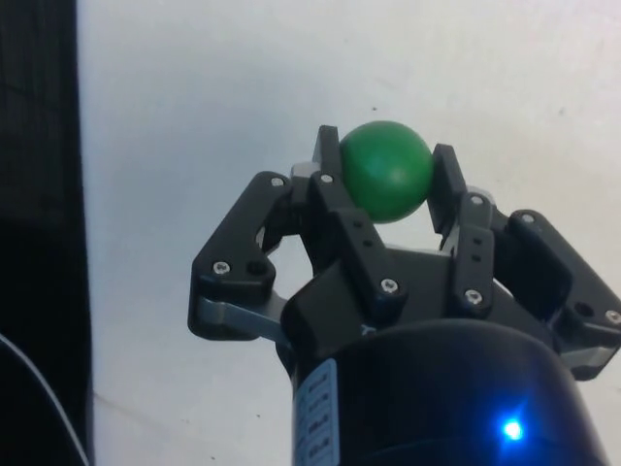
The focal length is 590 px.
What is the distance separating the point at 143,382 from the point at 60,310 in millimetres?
100

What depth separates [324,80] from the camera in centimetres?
36.2

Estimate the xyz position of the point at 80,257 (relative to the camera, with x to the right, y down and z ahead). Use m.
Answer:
(-0.180, 0.011, 0.461)

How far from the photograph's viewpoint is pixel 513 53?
0.344m

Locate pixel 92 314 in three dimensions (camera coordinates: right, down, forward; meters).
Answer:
(-0.183, 0.059, 0.496)

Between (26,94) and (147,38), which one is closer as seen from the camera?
(147,38)

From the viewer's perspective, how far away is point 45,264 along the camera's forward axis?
468mm

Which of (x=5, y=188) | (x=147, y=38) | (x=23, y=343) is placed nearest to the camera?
(x=147, y=38)

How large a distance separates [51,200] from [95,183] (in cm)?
3.8

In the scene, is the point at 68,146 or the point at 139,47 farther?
the point at 68,146

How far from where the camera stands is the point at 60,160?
411 millimetres

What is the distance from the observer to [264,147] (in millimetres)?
392

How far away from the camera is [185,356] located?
0.517 m

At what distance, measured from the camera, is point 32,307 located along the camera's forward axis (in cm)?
49.7

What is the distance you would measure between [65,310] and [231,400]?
0.547ft

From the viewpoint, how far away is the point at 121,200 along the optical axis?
0.427 metres

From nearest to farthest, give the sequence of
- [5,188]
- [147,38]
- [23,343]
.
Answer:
[147,38] < [5,188] < [23,343]

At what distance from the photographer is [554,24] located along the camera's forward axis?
13.10 inches

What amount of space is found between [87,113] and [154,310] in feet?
0.563

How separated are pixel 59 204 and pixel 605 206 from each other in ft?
1.254

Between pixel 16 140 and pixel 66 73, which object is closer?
pixel 66 73

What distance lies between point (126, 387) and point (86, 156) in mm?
237

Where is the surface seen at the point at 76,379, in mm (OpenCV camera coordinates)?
(-217, 124, 546)
